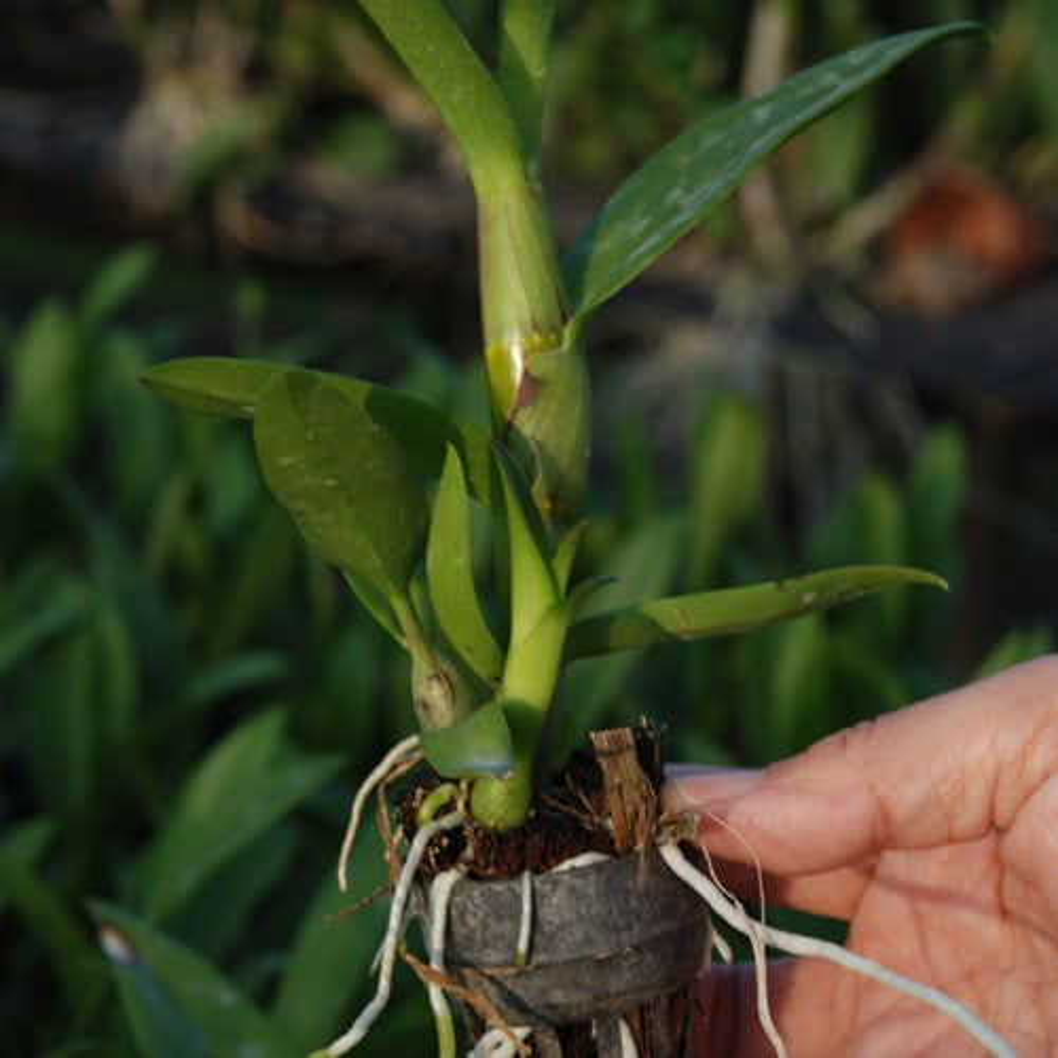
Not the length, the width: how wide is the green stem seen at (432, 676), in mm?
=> 8 mm
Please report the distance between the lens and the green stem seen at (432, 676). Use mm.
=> 488 mm
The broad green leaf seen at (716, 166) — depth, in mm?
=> 494 mm
